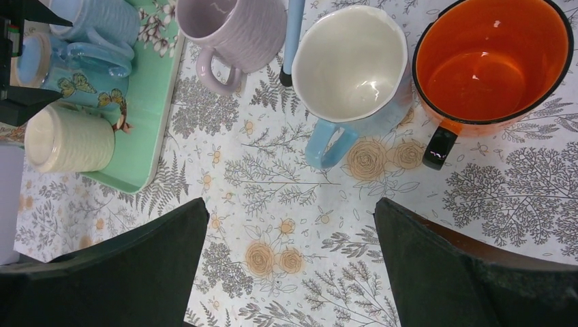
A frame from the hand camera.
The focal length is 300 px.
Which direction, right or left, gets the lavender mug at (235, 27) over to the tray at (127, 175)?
left
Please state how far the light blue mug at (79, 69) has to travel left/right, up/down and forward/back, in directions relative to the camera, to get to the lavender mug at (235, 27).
24.1 cm to the right; 0.5 cm up; 11.3 cm back
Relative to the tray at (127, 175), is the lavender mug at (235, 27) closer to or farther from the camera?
closer
